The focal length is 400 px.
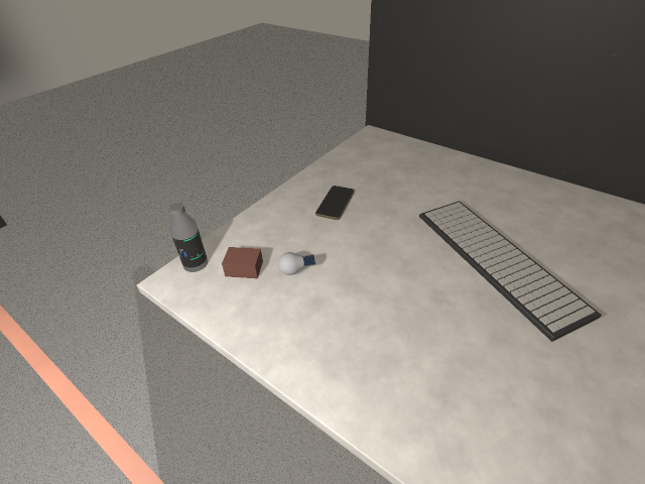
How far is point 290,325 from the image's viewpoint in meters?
0.805

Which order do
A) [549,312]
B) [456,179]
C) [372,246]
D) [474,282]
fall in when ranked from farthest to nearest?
1. [456,179]
2. [372,246]
3. [474,282]
4. [549,312]

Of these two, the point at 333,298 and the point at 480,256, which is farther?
the point at 480,256

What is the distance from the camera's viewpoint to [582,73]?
0.996 m

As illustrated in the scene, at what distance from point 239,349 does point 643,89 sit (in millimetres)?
1101

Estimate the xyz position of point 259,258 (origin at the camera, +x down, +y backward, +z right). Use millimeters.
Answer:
(38, -911, -145)

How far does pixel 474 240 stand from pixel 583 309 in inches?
10.40

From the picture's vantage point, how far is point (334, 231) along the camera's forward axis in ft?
3.355

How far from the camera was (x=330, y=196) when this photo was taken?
3.697 feet

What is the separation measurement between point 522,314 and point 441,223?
0.980ft

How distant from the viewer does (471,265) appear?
91.3cm

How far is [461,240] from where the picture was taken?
3.141ft

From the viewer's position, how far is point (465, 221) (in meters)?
1.012

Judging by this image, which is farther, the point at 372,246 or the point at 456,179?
the point at 456,179

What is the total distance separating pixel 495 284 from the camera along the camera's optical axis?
33.70 inches

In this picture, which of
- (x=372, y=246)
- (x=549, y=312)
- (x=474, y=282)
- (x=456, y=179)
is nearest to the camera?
(x=549, y=312)

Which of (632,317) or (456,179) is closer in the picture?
(632,317)

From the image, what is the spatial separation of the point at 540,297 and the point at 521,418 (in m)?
0.272

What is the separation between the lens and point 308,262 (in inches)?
35.45

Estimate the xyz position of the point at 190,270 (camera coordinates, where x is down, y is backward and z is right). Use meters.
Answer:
(0.067, -0.923, -0.307)

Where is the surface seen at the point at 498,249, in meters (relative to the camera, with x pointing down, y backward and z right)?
(0.018, -0.930, 0.413)

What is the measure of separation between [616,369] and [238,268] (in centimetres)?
75.9

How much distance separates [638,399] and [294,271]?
666 millimetres
